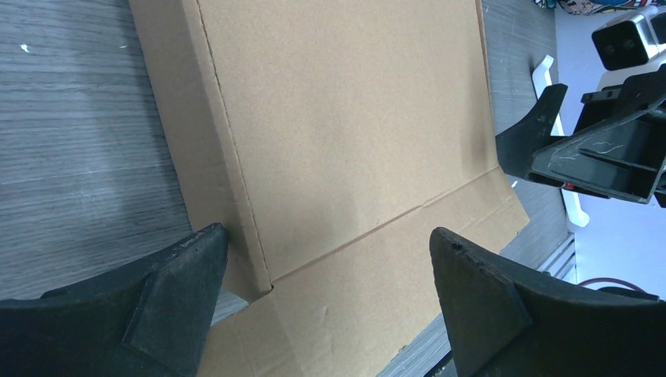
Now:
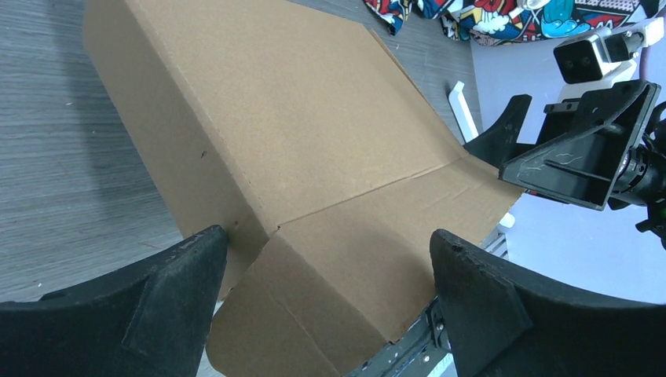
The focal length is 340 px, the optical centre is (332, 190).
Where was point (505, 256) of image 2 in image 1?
[573, 258]
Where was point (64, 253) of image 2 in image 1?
[115, 251]
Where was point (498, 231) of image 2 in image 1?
[567, 230]
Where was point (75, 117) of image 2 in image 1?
[130, 66]
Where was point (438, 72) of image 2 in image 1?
[524, 44]
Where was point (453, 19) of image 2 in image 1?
out of view
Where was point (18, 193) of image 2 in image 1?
[57, 168]
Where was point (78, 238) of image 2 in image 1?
[132, 231]
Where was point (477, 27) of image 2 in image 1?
out of view
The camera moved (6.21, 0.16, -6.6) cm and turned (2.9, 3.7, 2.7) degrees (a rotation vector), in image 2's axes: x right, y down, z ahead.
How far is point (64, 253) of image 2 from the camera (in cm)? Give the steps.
In image 1: (115, 251)
Lens distortion: small
With the camera's turn undone = (115, 251) rotated by (-2.9, -3.7, -2.7) degrees = (84, 283)
Disparity in y = 283 - 253 = 30 px
Pixels from centre = 283 - 190 = 93 px
Depth = (focal length × move down - pixels from centre × move ahead) / disparity = (340 × 0.16 - 93 × (-6.6)) / 30 = (54.4 - (-613.8)) / 30 = 668.2 / 30 = 22.3 cm
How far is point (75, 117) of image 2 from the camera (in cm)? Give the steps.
In image 1: (130, 66)
Lens distortion: small
With the camera's turn undone = (130, 66) rotated by (-2.9, -3.7, -2.7) degrees = (97, 91)
Disparity in y = 91 - 117 = -26 px
Pixels from centre = 91 - 190 = -99 px
Depth = (focal length × move down - pixels from centre × move ahead) / disparity = (340 × 0.16 - (-99) × (-6.6)) / (-26) = (54.4 - 653.4) / (-26) = -599 / (-26) = 23.0 cm
